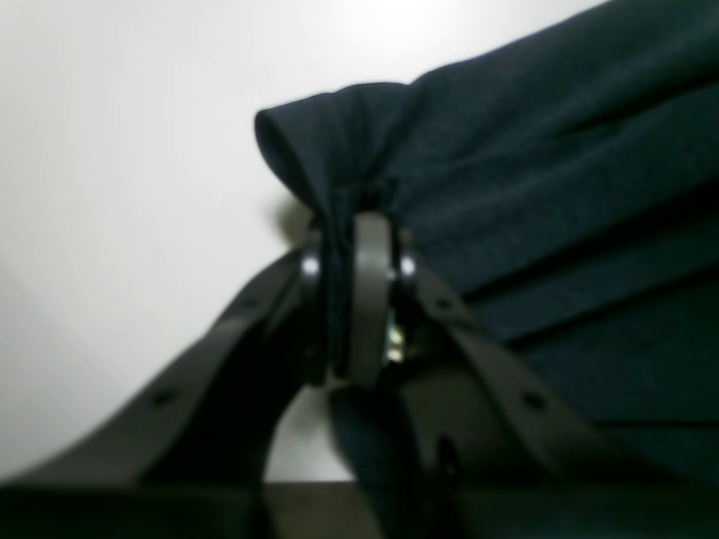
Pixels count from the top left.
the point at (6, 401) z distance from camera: 17.6cm
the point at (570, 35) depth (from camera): 12.8cm
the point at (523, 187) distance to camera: 13.4cm
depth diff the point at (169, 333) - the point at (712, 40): 4.0cm
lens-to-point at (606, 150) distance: 13.1cm
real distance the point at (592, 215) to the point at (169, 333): 16.2cm
